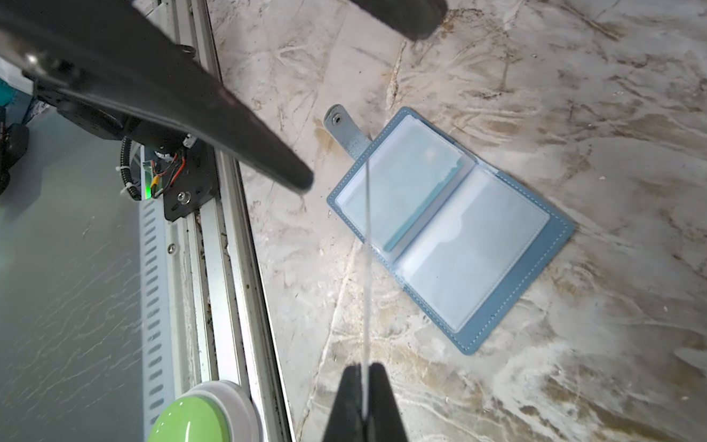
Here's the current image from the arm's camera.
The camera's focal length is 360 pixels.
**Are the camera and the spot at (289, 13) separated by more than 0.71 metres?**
no

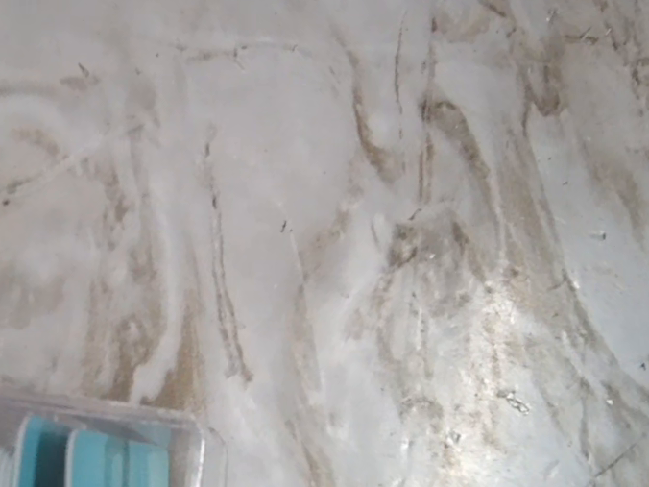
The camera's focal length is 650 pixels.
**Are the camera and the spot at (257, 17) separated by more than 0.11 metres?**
yes

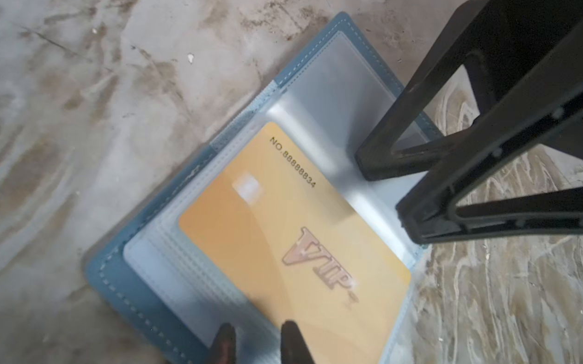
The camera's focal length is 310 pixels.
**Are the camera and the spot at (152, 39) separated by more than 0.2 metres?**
no

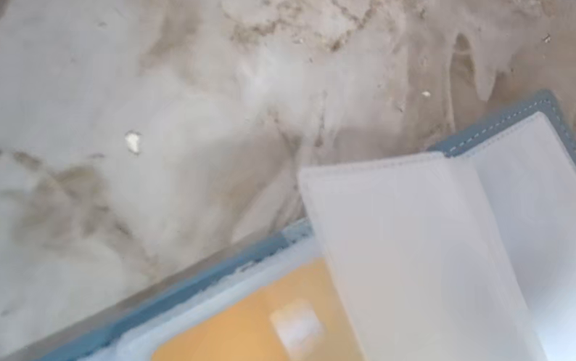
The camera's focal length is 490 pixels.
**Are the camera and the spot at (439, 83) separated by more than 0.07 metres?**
yes

